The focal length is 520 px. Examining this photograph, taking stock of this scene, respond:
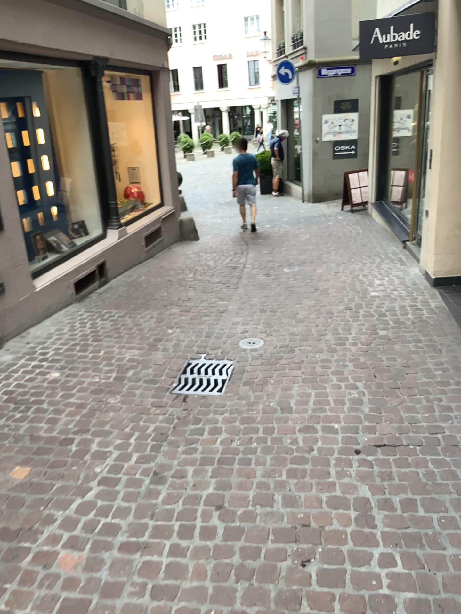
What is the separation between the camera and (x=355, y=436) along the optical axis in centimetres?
282

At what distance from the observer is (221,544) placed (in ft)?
7.01

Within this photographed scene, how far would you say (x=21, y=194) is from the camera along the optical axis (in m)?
4.62

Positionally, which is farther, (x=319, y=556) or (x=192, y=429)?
(x=192, y=429)

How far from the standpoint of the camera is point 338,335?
4285 mm

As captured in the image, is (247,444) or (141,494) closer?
(141,494)

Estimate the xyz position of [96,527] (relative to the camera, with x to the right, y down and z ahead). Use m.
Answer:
(-0.59, 1.01, 2.28)

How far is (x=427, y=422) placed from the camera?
9.50 feet

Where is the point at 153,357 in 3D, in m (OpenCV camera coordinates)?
(-0.61, 0.46, 4.12)

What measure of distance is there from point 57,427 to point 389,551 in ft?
6.53

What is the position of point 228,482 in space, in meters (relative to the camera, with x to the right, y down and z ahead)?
(-0.01, 0.89, 2.53)

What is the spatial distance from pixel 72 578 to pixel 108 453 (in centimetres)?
84

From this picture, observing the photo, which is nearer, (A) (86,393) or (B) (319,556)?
(B) (319,556)

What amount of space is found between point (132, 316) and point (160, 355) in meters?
0.96

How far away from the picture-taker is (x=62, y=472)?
266 centimetres

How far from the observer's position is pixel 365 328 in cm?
439

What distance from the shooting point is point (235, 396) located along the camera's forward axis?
344cm

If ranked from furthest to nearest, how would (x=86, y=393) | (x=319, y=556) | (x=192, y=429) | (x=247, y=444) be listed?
(x=86, y=393) > (x=192, y=429) > (x=247, y=444) > (x=319, y=556)

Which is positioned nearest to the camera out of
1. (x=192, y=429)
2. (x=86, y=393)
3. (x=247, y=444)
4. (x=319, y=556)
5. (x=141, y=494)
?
(x=319, y=556)

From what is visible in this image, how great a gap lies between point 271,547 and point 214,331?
264cm

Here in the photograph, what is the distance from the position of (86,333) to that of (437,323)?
3.04 meters

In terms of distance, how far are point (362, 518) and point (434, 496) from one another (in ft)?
1.19

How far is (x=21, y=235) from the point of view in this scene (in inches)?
181
